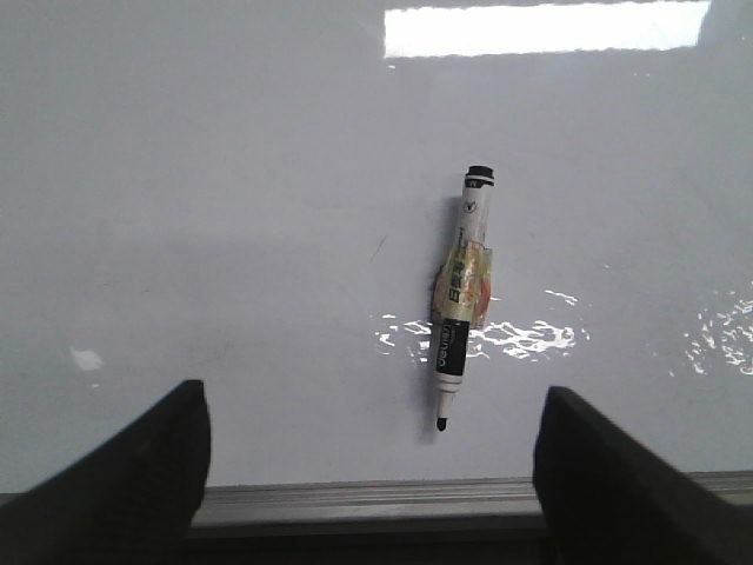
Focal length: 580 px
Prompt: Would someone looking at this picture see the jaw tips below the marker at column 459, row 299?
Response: yes

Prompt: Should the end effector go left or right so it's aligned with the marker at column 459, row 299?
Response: right

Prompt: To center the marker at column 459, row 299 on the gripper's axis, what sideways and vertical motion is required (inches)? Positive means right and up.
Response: [1.7, -2.0]

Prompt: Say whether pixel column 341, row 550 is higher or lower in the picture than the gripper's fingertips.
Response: lower

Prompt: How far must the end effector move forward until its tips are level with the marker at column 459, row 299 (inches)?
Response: 6.7

